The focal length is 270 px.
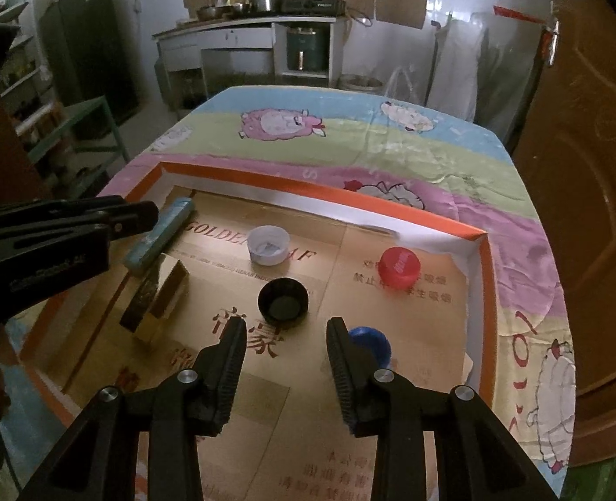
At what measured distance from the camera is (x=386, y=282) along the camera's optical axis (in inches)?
7.18

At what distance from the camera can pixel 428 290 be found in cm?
17.9

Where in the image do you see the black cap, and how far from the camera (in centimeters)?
(283, 303), 16.1 centimeters

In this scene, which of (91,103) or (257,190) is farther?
(91,103)

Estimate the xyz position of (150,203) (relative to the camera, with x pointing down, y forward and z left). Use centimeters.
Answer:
(-2.9, 14.3, 9.5)

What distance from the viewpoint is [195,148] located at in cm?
30.3

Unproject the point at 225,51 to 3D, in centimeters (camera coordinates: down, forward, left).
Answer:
(-137.4, 143.5, 53.7)

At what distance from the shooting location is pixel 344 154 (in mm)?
289

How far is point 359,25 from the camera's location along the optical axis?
51.14 inches

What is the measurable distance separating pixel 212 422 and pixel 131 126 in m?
2.565

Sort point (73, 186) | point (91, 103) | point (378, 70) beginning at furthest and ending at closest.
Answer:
1. point (378, 70)
2. point (73, 186)
3. point (91, 103)

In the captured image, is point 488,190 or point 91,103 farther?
point 91,103

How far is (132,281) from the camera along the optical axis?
17.9cm

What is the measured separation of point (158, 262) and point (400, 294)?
0.168 m

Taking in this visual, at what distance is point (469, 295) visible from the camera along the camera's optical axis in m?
0.172

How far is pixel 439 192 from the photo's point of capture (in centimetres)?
25.7

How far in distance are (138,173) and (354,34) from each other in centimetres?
179.1

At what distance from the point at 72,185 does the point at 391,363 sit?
5.924 ft
